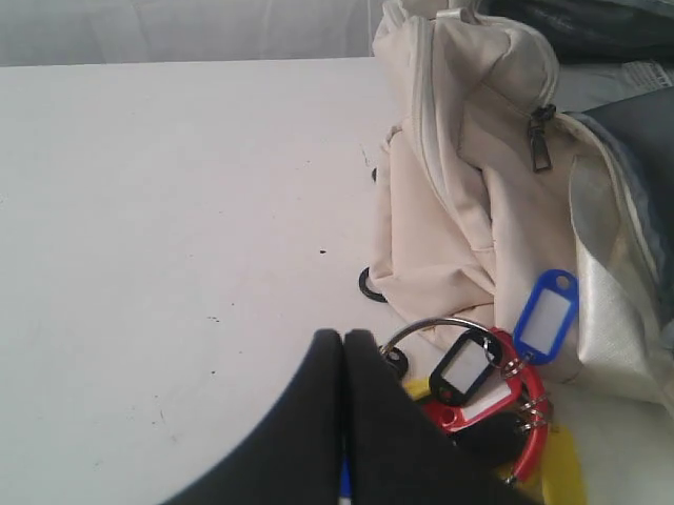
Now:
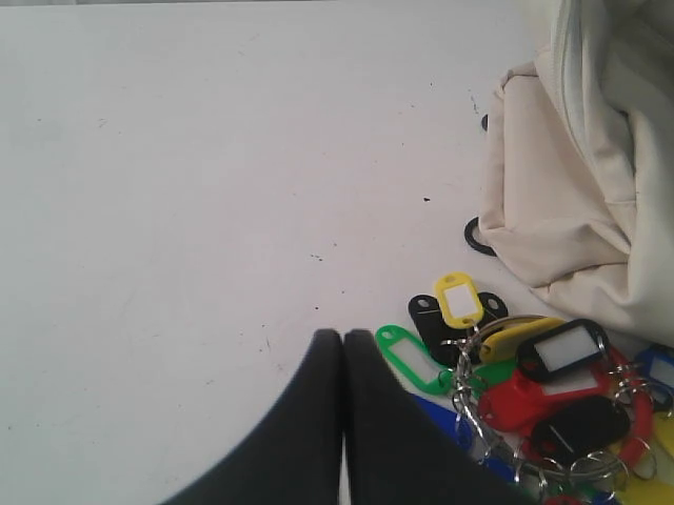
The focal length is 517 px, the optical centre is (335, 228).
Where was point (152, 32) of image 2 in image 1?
[42, 96]
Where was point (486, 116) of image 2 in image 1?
[375, 169]
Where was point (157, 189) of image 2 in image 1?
[44, 261]
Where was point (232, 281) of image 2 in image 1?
[124, 353]
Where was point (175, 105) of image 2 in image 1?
[65, 171]
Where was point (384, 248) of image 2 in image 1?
[282, 304]
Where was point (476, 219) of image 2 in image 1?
[367, 269]
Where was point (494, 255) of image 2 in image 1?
[385, 301]
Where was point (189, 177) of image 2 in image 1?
[79, 245]
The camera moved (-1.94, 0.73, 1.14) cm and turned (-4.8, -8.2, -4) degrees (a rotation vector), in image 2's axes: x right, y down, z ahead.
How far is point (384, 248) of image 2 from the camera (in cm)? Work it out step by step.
Match in image 1: (282, 304)
Lens distortion: small
Without the rotation = (282, 304) rotated by (4.8, 8.2, 4) degrees = (353, 259)
Disparity in x = 353 - 384 = -31 px
Pixels from centre = 353 - 335 = 18 px
Depth = (focal length * move right - pixels from centre * move ahead) / disparity = (517 * (-1.94) - 18 * 1.14) / (-31) = (-1002.98 - 20.52) / (-31) = -1023.5 / (-31) = 33.0 cm
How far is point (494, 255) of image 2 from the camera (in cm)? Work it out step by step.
Match in image 1: (385, 301)
Lens distortion: small
Without the rotation = (385, 301) rotated by (4.8, 8.2, 4) degrees = (457, 264)
Disparity in x = 457 - 494 = -37 px
Pixels from centre = 457 - 335 = 122 px
Depth = (focal length * move right - pixels from centre * move ahead) / disparity = (517 * (-1.94) - 122 * 1.14) / (-37) = (-1002.98 - 139.08) / (-37) = -1142.06 / (-37) = 30.9 cm
